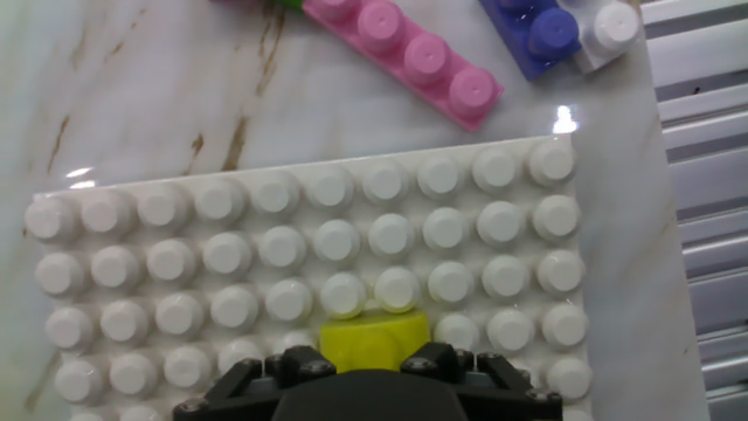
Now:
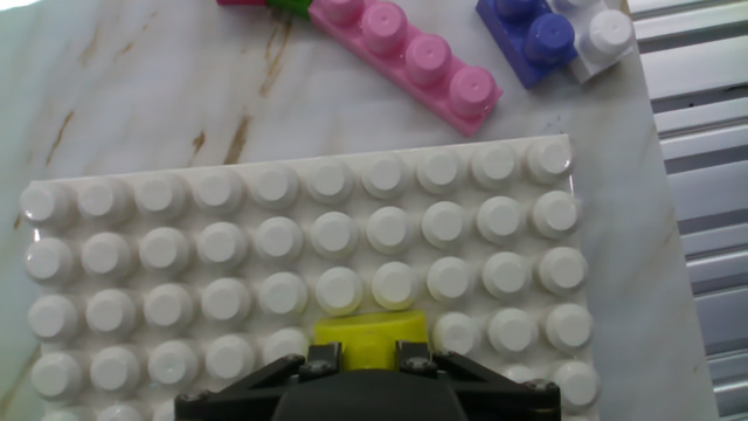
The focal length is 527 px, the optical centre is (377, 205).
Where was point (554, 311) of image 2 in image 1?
[551, 311]
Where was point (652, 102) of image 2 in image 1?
[657, 89]
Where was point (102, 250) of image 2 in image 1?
[111, 266]
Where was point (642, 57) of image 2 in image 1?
[649, 45]
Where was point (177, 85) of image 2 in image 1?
[171, 87]
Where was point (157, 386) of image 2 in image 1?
[174, 388]
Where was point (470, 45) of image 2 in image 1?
[470, 35]
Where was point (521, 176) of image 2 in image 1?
[522, 177]
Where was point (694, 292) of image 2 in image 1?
[689, 277]
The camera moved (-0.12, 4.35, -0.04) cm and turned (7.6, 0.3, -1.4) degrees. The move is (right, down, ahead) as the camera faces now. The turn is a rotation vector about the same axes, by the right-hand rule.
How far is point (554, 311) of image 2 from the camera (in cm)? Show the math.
Match in image 1: (551, 311)
Lens distortion: small
Without the rotation = (551, 311) rotated by (-7.6, -0.3, 1.4) degrees = (551, 390)
Disparity in y = 390 - 311 = 79 px
Pixels from centre = 390 - 205 = 185 px
Depth = (focal length · move down - pixels from centre · move ahead) / disparity = (527 · 4.35 - 185 · (-0.04)) / 79 = (2292.45 - (-7.4)) / 79 = 2299.85 / 79 = 29.1 cm
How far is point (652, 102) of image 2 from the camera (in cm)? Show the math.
Match in image 1: (657, 89)
Lens distortion: small
Without the rotation = (657, 89) rotated by (-7.6, -0.3, 1.4) degrees = (650, 167)
Disparity in y = 167 - 102 = 65 px
Pixels from centre = 167 - 205 = -38 px
Depth = (focal length · move down - pixels from centre · move ahead) / disparity = (527 · 4.35 - (-38) · (-0.04)) / 65 = (2292.45 - 1.52) / 65 = 2290.93 / 65 = 35.2 cm
